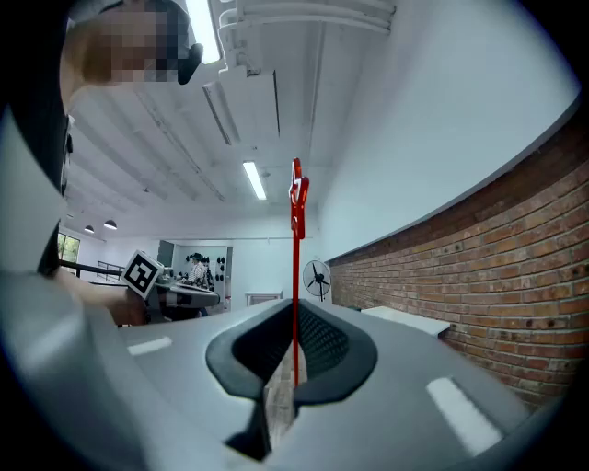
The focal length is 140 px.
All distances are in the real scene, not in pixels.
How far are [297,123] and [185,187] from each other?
3.682m

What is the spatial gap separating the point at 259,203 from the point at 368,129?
11.402 ft

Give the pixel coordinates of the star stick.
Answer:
(295, 266)

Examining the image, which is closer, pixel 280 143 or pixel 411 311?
pixel 411 311

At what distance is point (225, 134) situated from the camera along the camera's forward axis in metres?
1.462

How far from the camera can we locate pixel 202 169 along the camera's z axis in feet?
8.922

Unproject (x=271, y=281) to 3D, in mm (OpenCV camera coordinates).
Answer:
(-641, 1266, 3445)

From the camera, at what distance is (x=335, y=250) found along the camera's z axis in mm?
2503

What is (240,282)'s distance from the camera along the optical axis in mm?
3432

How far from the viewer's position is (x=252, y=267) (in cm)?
355.2

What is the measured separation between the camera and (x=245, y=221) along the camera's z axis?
12.824ft

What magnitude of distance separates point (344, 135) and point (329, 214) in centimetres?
153.9

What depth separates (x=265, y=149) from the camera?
7.513 feet

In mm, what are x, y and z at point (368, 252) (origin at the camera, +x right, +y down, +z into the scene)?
(890, 239, 1580)

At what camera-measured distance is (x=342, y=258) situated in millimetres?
2496

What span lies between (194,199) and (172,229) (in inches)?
52.19

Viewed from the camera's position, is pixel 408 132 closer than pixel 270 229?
Yes
